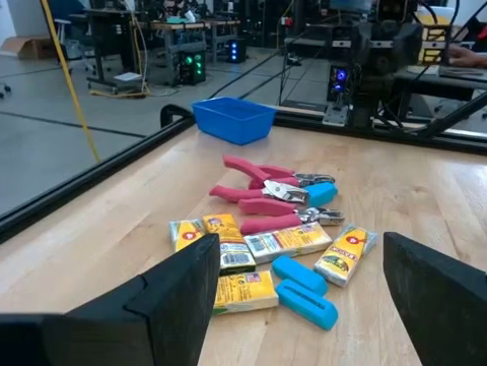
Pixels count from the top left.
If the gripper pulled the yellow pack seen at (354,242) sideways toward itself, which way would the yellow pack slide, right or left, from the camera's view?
left

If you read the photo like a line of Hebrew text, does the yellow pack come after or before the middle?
before

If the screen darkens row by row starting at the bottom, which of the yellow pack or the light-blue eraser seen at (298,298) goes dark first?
the light-blue eraser

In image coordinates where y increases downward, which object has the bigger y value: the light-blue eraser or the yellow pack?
the light-blue eraser

